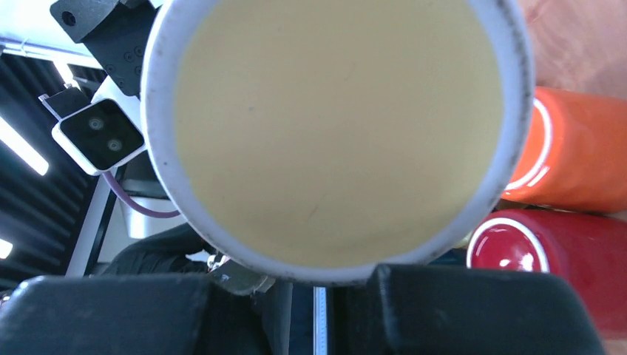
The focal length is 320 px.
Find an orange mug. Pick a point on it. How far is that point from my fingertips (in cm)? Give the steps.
Where the fingertips would meet: pixel (297, 214), depth ≈ 14.9 cm
Orange mug: pixel (568, 177), depth ≈ 19.9 cm
Forward = object depth - fingertip depth = 19.9 - 14.9 = 5.0 cm
Right of the fingertips ≈ 17.0 cm
Down from the fingertips ≈ -1.7 cm
Distance = √(forward² + right² + down²) = √(5.0² + 17.0² + (-1.7)²) = 17.8 cm
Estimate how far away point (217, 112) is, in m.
0.067
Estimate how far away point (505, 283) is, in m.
0.034
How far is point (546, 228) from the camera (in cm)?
20.0
